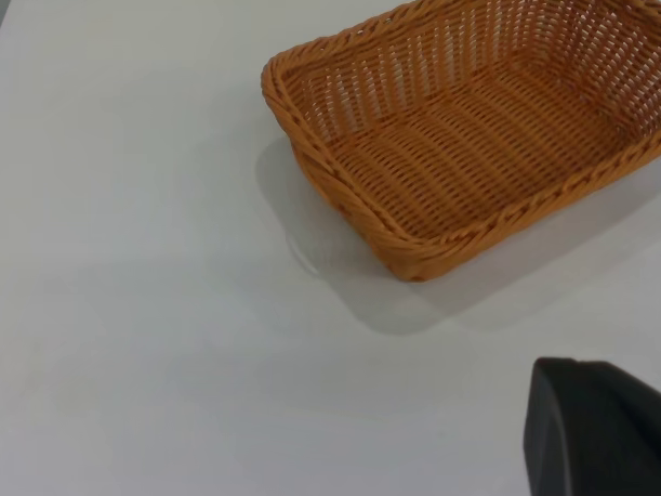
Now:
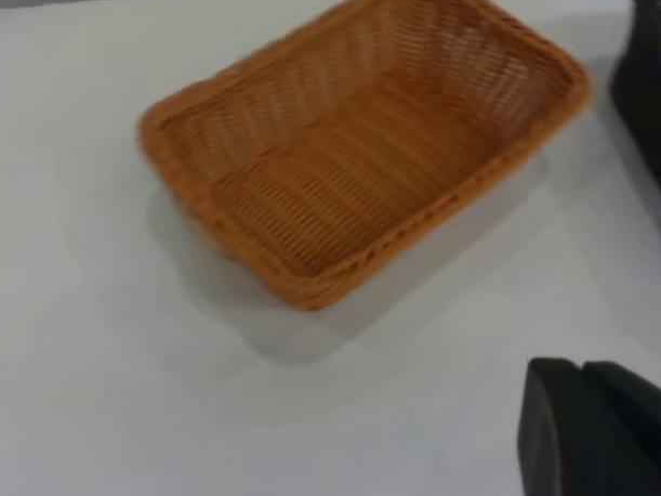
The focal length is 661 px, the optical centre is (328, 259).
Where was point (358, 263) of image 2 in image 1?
[475, 235]
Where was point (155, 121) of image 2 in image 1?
[279, 70]
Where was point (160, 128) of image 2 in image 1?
[283, 78]
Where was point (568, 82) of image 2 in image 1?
out of view
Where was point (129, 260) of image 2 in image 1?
[234, 210]
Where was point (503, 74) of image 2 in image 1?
[645, 64]
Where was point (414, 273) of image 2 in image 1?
[526, 259]
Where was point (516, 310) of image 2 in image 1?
[635, 310]
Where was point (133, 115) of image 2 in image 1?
[252, 70]
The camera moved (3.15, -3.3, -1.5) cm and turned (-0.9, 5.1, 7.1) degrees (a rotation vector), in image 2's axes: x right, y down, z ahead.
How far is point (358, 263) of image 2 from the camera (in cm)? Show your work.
Match in image 1: (475, 235)
Lens distortion: small
With the camera's turn undone = (475, 235) rotated by (0.9, -5.1, -7.1) degrees = (410, 211)
Parallax in x = 410 - 358 = 52 px
Pixels from centre = 410 - 328 = 82 px
Depth = (focal length × move right - pixels from centre × move ahead) / parallax = (661 × 3.15 - 82 × (-1.5)) / 52 = (2082.15 - (-123)) / 52 = 2205.15 / 52 = 42.4 cm
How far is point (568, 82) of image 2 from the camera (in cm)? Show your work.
Match in image 1: out of view, so can't triangulate
Estimated depth ≈ 50.1 cm
